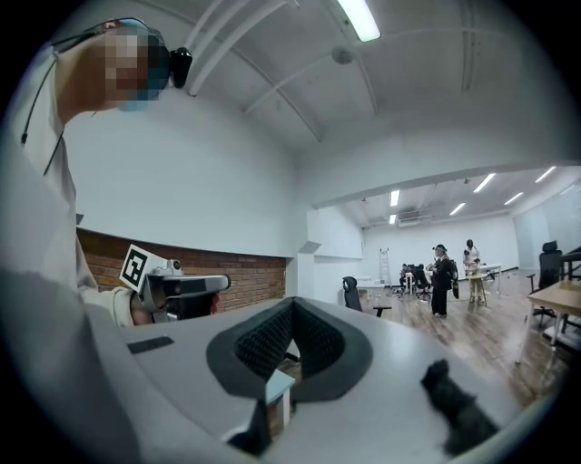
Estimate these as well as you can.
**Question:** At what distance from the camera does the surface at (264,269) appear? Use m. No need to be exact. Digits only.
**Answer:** 1.5

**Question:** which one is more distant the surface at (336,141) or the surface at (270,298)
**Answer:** surface at (336,141)

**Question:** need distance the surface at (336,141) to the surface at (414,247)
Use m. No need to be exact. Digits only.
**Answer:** 5.9

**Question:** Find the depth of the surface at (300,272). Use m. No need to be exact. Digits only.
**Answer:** 1.8

